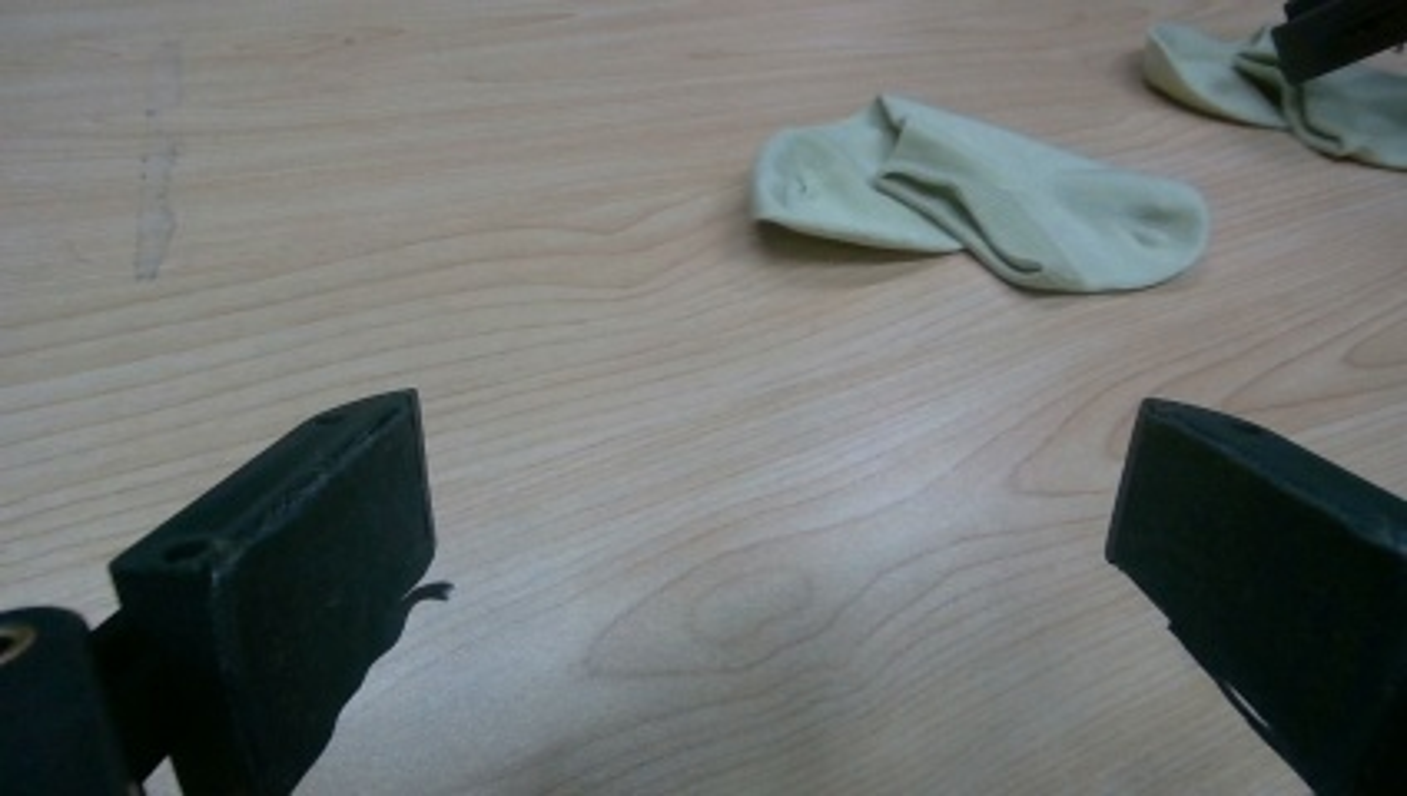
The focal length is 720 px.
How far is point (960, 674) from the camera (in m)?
0.13
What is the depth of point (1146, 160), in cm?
26.3
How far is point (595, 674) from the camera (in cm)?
12.2
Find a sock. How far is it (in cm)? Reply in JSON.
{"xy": [1076, 227], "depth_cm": 21.7}
